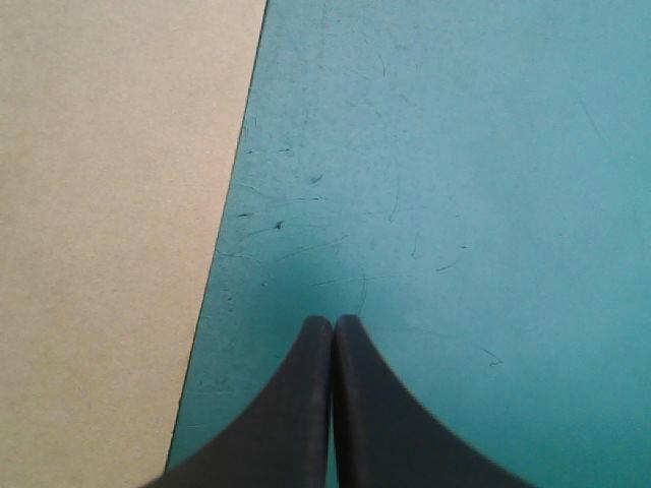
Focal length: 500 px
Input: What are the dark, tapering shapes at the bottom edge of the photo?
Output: Gripper fingers
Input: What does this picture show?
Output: A scuffed teal surface with a flat tan, cardboard-like area along the left side and dark gripper fingers reaching in from the bottom.
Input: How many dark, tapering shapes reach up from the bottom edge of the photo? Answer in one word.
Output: Two
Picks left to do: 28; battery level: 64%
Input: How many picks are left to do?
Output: There are 28 picks left to do.
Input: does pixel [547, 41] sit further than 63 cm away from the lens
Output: no
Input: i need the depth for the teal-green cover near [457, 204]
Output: 28.0 cm
